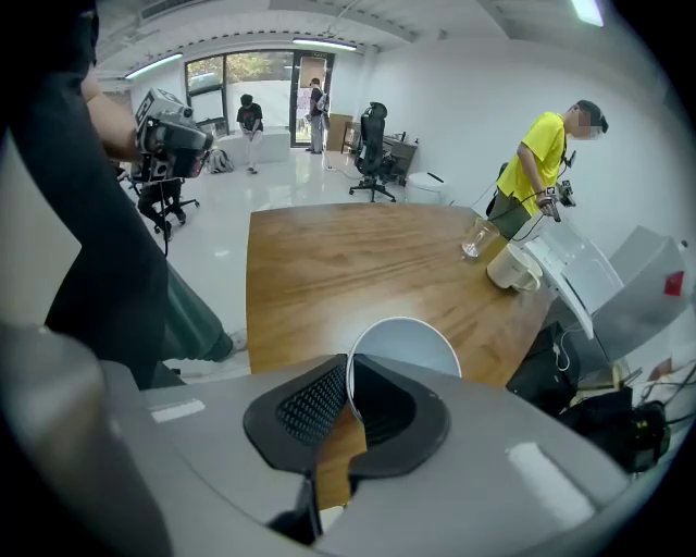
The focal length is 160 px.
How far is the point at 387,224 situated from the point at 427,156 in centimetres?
260.1

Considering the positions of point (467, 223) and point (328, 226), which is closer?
point (328, 226)

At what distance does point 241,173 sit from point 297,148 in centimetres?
203.1

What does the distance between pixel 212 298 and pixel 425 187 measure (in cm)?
240.2

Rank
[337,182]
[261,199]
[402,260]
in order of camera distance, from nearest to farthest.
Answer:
1. [402,260]
2. [261,199]
3. [337,182]

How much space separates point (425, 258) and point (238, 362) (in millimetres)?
1012

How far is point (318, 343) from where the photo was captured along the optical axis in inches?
8.76

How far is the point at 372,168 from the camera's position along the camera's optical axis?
5.732 ft

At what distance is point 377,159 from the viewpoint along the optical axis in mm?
1662

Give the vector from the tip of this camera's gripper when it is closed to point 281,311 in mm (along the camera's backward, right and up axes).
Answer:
(-137, -102, -9)

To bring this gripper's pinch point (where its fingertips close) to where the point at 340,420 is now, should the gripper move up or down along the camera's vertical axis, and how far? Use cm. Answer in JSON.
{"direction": "down", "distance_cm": 13.2}

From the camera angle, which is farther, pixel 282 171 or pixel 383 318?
pixel 282 171

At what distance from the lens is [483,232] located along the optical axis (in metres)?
0.36

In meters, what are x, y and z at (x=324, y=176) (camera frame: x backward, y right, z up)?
(-2.439, -0.412, 1.561)

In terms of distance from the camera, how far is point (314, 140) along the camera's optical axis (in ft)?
10.42

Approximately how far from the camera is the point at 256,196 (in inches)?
71.78

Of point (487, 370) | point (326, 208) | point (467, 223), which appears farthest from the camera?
point (467, 223)

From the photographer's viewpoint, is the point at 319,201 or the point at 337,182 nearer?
the point at 319,201

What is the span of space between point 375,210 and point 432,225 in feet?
0.64

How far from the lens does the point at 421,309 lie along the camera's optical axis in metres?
0.28

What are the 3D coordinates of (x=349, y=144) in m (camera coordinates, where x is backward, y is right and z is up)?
(-3.595, -0.005, 3.308)

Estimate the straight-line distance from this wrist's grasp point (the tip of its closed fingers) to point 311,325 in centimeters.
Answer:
14.4

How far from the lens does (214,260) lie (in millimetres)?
1144

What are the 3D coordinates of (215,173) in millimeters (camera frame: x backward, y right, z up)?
(-2243, -2477, 1826)

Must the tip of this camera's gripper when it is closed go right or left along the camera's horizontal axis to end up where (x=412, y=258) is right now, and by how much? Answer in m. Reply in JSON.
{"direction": "right", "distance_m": 0.156}

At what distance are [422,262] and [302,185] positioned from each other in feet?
7.58

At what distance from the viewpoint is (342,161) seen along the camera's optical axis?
10.245 feet
